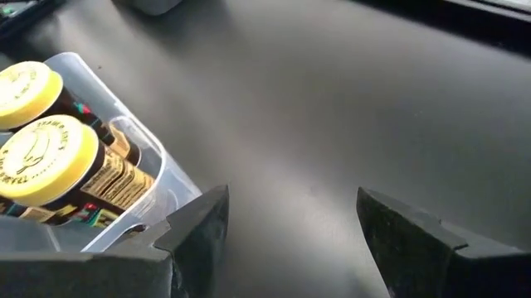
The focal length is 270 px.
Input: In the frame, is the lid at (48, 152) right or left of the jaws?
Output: left
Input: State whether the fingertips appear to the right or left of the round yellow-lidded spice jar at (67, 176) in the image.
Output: right
